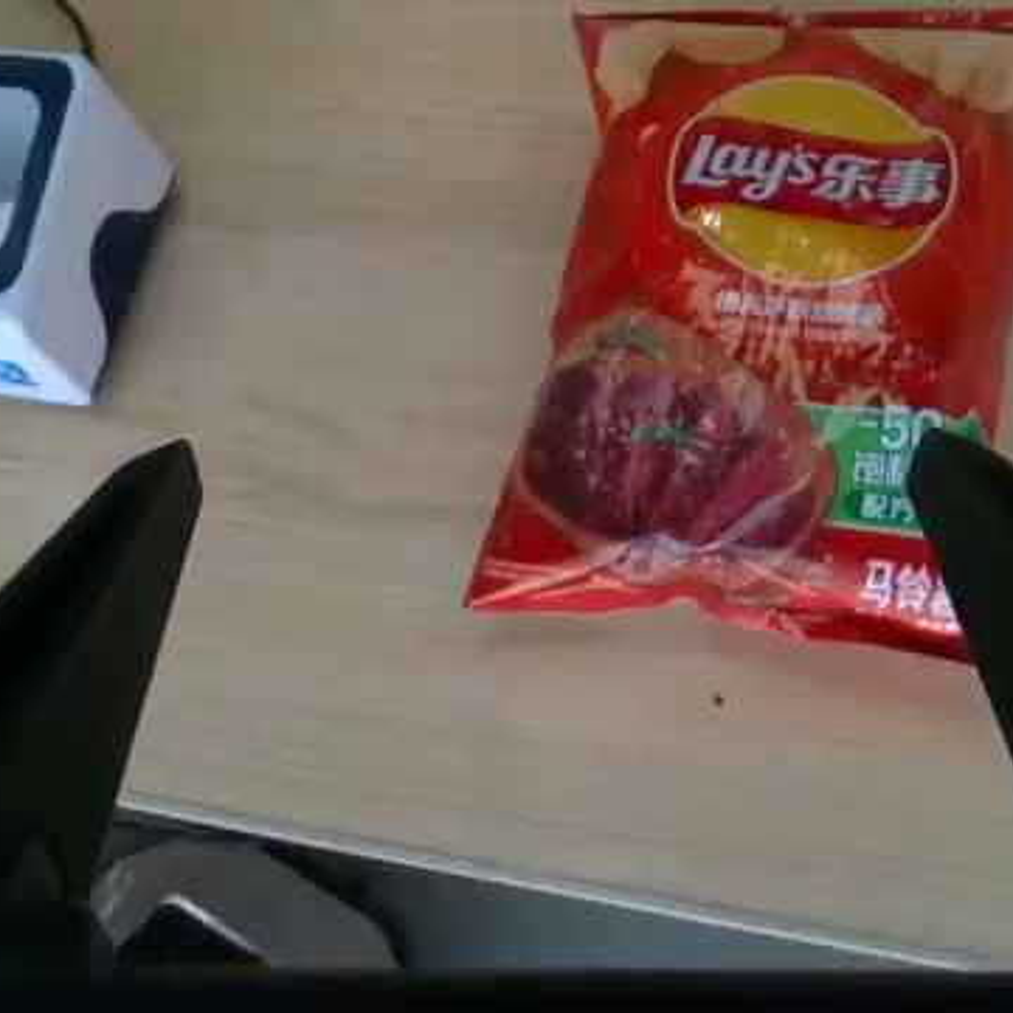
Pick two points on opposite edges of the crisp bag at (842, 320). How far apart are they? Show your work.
Physical span ~ 13.5 cm
Edge pixels: (566, 272), (1002, 348)
Apparent span = sqrt((1002 - 566)**2 + (348 - 272)**2) = 443 px
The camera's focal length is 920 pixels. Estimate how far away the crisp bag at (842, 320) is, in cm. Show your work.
Depth = focal length * physical span / apparent span = 920 * 13.5 / 443 = 28.0 cm
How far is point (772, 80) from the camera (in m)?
0.297
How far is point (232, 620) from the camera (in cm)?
34.3
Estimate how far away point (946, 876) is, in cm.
30.5
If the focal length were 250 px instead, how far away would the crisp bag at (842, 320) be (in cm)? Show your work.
Depth = focal length * physical span / apparent span = 250 * 13.5 / 443 = 7.6 cm
